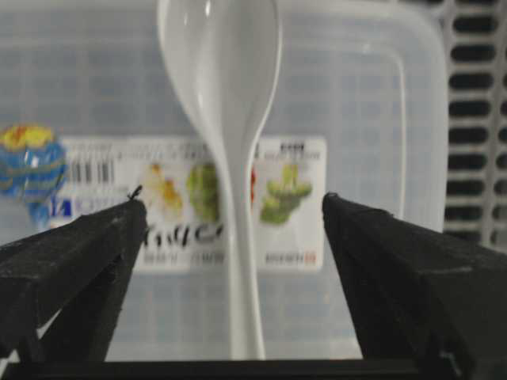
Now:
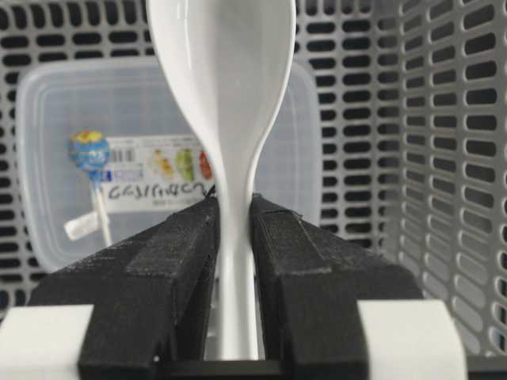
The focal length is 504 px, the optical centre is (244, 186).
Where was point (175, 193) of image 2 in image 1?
[183, 242]
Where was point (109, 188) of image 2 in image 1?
hidden
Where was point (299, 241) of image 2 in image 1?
on the gripper
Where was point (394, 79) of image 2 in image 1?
out of view
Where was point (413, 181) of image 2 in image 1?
out of view
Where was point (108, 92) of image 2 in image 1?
[68, 55]
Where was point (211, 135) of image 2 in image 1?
moved
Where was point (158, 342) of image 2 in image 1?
on the gripper
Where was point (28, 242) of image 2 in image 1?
out of view
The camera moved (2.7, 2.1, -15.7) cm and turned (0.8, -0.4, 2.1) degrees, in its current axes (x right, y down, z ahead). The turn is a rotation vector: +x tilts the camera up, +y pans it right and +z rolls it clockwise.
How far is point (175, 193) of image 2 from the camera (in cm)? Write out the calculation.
Match in image 1: (183, 242)
Lens distortion: small
Corrected for the turn = (183, 242) rotated by (-0.8, 0.4, -2.1) degrees = (189, 251)
Disparity in y = 251 - 193 = 58 px
Pixels from centre = 251 - 186 = 65 px
Depth = (focal length · move down - pixels from centre · move ahead) / disparity = (504 · 2.1 - 65 · (-15.7)) / 58 = (1058.4 - (-1020.5)) / 58 = 2078.9 / 58 = 35.8 cm
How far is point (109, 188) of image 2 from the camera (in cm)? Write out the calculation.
Match in image 1: hidden, so can't triangulate
Depth by eye ≈ 35.5 cm
